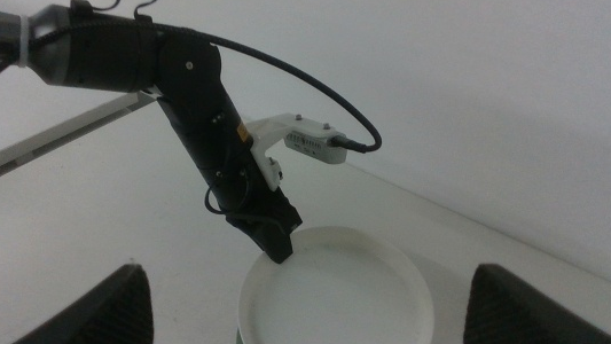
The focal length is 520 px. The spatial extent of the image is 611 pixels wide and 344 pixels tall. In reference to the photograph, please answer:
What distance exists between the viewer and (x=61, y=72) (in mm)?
336

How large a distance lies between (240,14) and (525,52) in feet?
1.378

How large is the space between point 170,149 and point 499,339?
745mm

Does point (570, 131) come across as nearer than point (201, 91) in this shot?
No

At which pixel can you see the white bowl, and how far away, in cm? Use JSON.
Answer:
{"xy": [335, 305], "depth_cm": 52.4}

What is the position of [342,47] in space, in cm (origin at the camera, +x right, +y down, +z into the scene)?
(5.0, -17.1, 71.3)

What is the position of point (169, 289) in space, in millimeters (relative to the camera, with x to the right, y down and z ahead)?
(-155, 133, 581)

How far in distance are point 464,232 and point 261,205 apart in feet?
1.144

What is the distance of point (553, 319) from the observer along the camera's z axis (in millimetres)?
92

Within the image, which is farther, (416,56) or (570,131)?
(416,56)

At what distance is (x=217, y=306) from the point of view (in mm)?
567

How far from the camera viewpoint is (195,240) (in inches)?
25.46

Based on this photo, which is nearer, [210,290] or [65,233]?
[210,290]

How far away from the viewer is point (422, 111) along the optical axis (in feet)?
2.253

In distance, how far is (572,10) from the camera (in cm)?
52.9

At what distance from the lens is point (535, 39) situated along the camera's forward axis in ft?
1.842

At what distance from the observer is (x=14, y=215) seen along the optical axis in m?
0.658

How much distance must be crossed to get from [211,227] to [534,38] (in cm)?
43.3
